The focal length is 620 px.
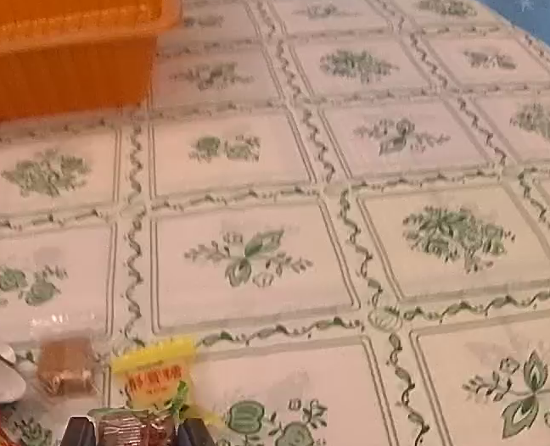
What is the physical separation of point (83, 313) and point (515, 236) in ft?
0.672

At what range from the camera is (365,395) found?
228mm

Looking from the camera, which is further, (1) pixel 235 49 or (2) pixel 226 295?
(1) pixel 235 49

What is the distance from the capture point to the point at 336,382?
233 mm

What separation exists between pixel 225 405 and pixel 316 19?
349 mm

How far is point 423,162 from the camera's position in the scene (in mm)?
342

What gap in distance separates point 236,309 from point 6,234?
128mm

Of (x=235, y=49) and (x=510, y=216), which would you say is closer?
(x=510, y=216)

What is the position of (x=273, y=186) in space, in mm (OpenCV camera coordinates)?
(0, -18, 326)

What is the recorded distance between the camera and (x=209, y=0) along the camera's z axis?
52.5 centimetres

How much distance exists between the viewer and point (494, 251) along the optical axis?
28.7 centimetres

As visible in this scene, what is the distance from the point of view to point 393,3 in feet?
1.669

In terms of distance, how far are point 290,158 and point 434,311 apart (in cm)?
12.5

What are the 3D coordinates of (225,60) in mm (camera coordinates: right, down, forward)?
(-32, -114, 437)

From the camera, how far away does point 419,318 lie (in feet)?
0.841

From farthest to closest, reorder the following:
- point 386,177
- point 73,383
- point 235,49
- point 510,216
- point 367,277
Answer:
point 235,49
point 386,177
point 510,216
point 367,277
point 73,383

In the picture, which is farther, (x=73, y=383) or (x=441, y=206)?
(x=441, y=206)

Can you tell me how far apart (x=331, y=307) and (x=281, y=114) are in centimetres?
15.5

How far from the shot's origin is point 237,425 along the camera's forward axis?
0.218 meters

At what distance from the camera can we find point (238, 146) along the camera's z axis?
1.161 feet

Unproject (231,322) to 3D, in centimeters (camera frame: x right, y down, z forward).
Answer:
(-1.7, 4.0, 25.5)

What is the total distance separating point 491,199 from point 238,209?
0.131 metres

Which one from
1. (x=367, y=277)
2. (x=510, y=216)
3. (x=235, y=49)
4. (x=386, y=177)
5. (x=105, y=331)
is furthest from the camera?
(x=235, y=49)
